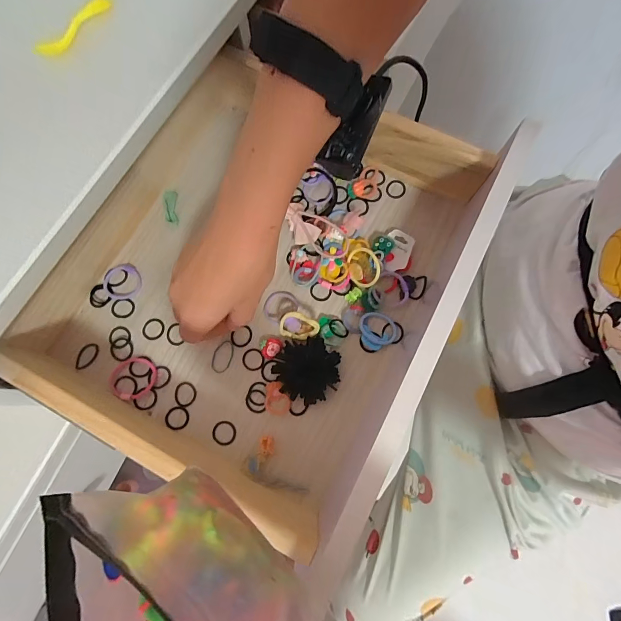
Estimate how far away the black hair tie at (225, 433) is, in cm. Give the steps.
Edge pixels: (224, 420), (224, 446)
Actual size: about 2.2 cm
Size in pixels = 446 - 420 = 26 px
Focal length: about 350 px
Depth = focal length * actual size / size in pixels = 350 * 2.2 / 26 = 29.6 cm
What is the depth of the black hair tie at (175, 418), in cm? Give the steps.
Edge pixels: (164, 418), (189, 418)
Actual size: about 2.2 cm
Size in pixels = 189 - 164 = 25 px
Depth = focal length * actual size / size in pixels = 350 * 2.2 / 25 = 30.8 cm
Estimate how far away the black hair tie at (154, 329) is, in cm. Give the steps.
Edge pixels: (142, 329), (164, 329)
Actual size: about 2.1 cm
Size in pixels = 164 - 142 = 22 px
Depth = focal length * actual size / size in pixels = 350 * 2.1 / 22 = 33.4 cm
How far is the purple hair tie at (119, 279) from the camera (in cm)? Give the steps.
Edge pixels: (102, 280), (142, 280)
Actual size: about 3.9 cm
Size in pixels = 142 - 102 = 40 px
Depth = focal length * actual size / size in pixels = 350 * 3.9 / 40 = 34.1 cm
